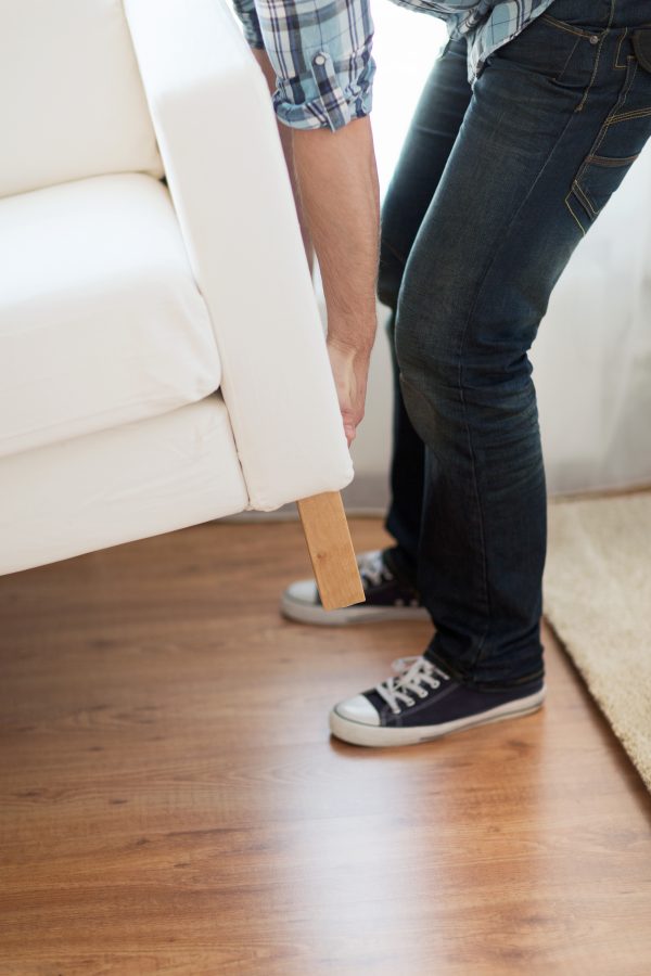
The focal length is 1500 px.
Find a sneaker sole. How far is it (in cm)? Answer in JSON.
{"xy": [425, 732], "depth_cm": 205.0}
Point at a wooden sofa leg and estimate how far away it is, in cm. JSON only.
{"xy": [331, 550], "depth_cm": 190.9}
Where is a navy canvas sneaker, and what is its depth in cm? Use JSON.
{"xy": [425, 706], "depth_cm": 206.1}
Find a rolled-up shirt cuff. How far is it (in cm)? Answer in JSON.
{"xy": [324, 95], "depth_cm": 173.4}
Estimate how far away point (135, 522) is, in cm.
182.8
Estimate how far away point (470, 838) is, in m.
1.890
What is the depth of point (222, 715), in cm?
212.7
